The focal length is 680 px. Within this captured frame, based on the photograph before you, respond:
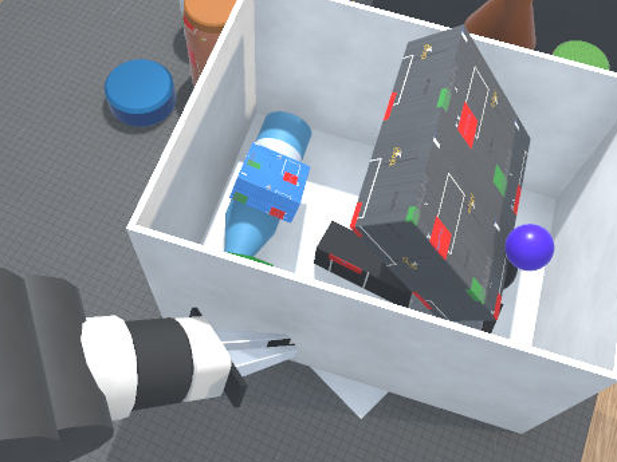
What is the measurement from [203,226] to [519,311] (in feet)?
1.216

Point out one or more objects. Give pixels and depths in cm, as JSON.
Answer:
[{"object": "box", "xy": [271, 182], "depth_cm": 71.9}, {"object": "ball", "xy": [529, 247], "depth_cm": 59.7}, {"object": "can", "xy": [140, 93], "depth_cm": 83.5}]

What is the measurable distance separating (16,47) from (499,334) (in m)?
0.712

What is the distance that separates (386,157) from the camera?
1.847 feet

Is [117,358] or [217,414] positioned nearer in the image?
[117,358]

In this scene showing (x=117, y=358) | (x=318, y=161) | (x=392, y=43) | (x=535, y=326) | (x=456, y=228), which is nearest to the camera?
(x=117, y=358)

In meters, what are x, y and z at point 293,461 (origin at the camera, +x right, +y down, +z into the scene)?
(-0.016, 0.233, 0.682)

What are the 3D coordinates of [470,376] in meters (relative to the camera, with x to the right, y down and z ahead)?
(0.144, 0.130, 0.604)

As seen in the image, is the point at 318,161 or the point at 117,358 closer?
the point at 117,358

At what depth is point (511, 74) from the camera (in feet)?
2.240

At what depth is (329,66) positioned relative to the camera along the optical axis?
2.471ft

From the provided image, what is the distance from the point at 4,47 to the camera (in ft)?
2.952

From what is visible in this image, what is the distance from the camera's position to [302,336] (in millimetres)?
648

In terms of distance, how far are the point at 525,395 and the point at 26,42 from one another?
757 mm

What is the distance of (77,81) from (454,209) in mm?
558

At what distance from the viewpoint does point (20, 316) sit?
0.428 m

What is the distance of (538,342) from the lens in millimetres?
728

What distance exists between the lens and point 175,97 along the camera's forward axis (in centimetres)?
86.2
